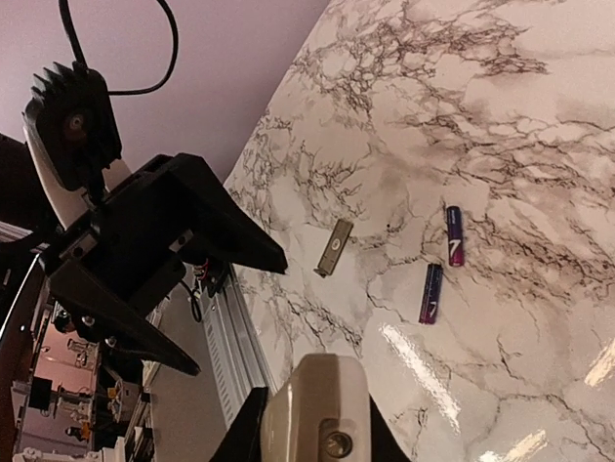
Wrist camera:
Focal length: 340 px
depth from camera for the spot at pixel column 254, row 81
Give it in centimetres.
67.9 cm
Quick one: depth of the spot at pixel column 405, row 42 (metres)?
0.345 m
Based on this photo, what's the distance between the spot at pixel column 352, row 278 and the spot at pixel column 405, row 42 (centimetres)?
28.0 cm
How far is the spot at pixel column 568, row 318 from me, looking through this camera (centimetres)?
14.3 cm
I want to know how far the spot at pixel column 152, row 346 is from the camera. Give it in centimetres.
12.6 cm
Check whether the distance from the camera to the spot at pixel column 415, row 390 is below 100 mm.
Nope
